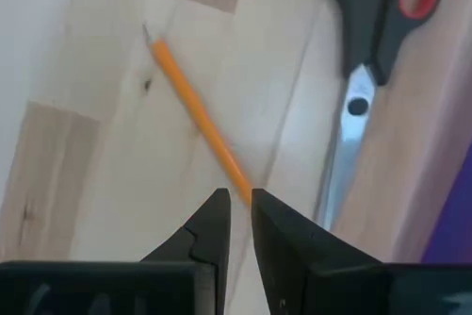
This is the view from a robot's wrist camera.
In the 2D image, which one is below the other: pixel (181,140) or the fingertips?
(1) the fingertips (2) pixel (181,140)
1

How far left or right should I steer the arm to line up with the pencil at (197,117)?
Left 1.8 cm.

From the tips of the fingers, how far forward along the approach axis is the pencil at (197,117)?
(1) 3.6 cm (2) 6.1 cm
2

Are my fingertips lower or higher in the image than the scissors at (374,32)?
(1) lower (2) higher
1

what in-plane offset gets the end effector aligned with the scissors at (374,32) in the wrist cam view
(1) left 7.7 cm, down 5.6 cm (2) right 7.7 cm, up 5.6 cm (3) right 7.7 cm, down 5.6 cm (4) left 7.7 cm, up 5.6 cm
2

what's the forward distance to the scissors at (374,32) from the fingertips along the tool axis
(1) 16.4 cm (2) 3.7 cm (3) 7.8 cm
3

